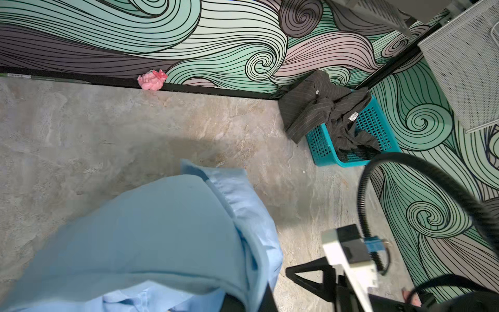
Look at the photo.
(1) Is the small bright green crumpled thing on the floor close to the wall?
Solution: Yes, but it's pink, not green.
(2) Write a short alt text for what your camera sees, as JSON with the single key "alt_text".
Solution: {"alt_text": "Light blue fabric in the foreground, with a teal basket of dark clothing on a stone-look floor beside a swirl-patterned wall"}
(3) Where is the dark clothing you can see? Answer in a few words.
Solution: In the teal basket
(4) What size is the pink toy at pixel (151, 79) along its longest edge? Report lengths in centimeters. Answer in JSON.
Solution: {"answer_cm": 6.7}
